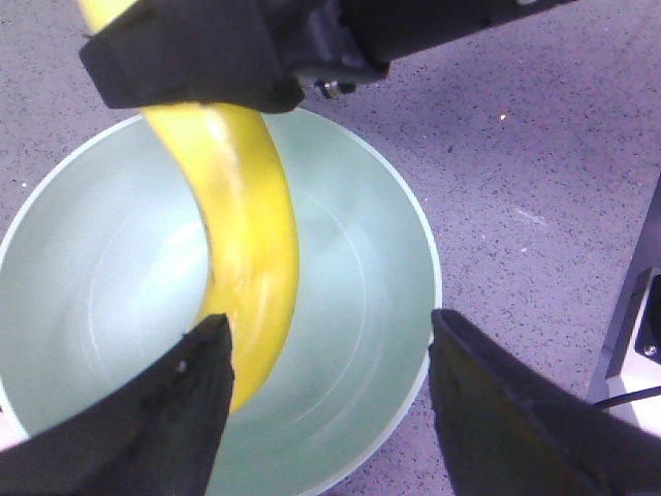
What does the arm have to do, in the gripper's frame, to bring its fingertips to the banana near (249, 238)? Left: 0.027 meters, then up: 0.006 meters, then forward: 0.069 meters
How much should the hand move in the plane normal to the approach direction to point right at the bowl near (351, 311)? Right: 0.014 meters, then down: 0.076 meters
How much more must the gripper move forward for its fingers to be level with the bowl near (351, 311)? 0.159 meters
